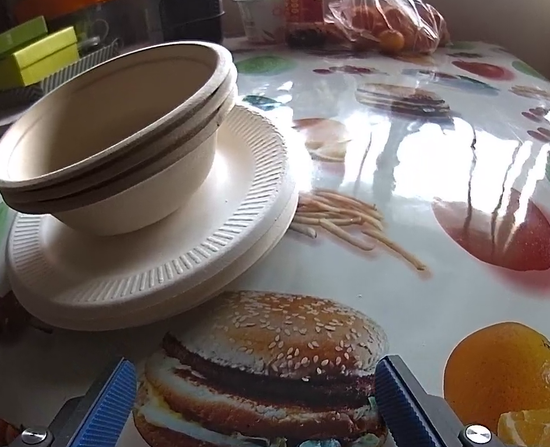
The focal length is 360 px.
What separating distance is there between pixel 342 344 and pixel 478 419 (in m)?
0.061

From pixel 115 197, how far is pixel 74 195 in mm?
16

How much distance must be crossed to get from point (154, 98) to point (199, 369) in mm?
155

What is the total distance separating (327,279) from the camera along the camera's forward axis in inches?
6.13

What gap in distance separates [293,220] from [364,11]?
0.449 meters

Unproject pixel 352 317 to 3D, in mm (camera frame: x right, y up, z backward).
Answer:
(32, -38, -139)

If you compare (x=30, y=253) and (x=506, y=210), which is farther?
(x=506, y=210)

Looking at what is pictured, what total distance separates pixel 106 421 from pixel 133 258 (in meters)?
0.091

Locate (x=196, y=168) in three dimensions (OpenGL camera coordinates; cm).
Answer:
(-3.4, 2.5, -15.4)

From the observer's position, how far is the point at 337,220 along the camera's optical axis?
0.186 m

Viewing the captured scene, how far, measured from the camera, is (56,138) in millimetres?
181

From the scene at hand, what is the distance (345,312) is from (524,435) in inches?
3.55

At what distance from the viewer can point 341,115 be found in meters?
0.290

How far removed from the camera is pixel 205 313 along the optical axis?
0.145 metres

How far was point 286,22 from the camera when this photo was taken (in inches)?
19.74

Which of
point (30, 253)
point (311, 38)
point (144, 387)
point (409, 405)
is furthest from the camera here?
point (311, 38)

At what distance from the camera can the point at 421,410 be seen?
7.8cm

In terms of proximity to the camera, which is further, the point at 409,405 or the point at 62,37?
the point at 62,37

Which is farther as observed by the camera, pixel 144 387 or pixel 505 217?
pixel 505 217

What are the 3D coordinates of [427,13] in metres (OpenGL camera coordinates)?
(0.254, 0.351, -0.481)

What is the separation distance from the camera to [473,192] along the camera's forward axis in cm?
20.2

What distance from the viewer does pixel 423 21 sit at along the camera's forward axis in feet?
1.558

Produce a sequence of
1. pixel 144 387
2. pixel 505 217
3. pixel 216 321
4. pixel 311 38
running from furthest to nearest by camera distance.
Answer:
pixel 311 38, pixel 505 217, pixel 216 321, pixel 144 387
